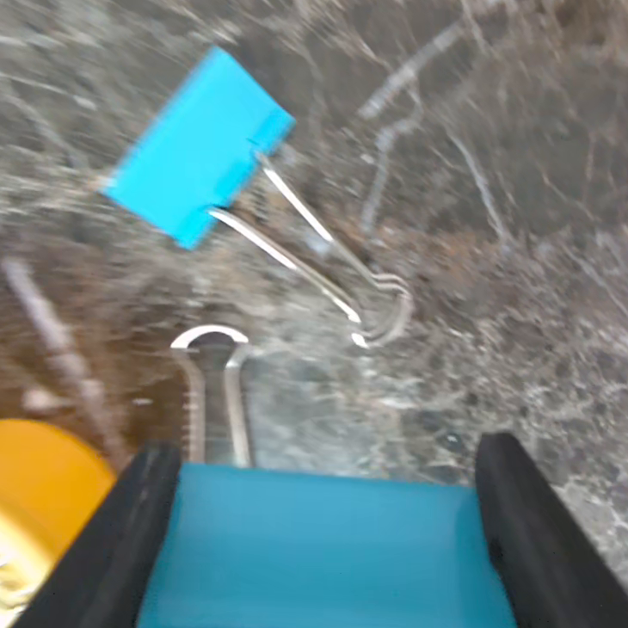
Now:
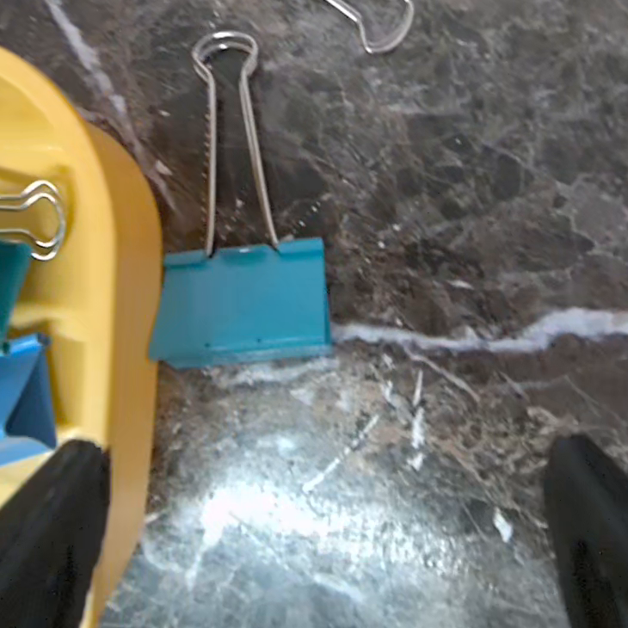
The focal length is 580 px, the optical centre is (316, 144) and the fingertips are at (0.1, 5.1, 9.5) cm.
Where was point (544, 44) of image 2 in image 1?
[538, 337]
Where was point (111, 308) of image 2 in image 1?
out of view
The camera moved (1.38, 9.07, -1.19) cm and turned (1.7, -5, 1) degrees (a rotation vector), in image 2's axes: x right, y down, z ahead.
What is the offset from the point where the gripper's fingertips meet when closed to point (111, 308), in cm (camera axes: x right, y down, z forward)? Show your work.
Same point in image 1: out of view, so can't triangulate
Depth ≈ 12.4 cm
Right of the camera ≈ -4.4 cm
Down from the camera ≈ 3.3 cm
Offset = (right, down, depth) - fingertips = (-4.4, 3.3, 12.4) - (0.1, 5.1, 9.5) = (-4.5, -1.8, 2.9) cm
Between the fingers? no
